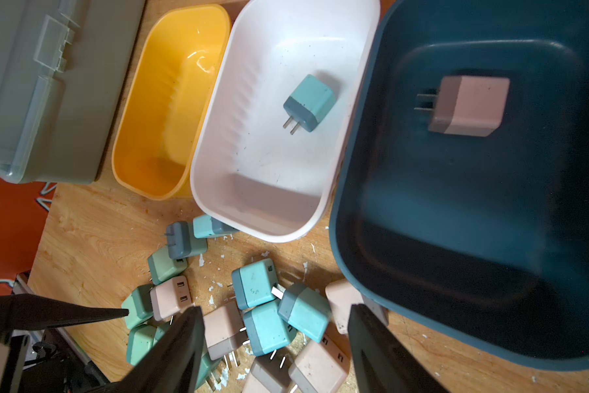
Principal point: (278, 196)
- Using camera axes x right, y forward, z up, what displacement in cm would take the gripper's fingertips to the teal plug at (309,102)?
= (3.7, 14.8, 14.2)
